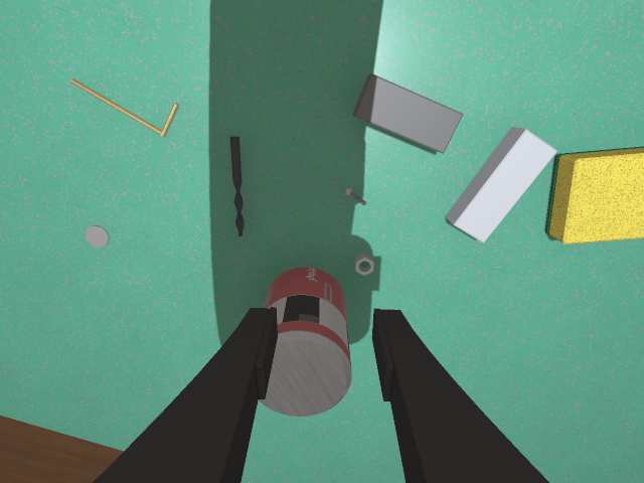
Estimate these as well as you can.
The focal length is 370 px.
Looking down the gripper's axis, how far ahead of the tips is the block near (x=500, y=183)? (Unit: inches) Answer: 7.7 inches
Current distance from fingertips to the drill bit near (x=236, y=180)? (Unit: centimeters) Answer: 22.5 centimeters
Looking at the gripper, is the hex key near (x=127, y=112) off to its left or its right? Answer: Left
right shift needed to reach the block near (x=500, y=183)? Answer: Yes
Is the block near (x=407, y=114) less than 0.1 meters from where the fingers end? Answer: No
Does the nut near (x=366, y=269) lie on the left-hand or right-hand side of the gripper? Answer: Right
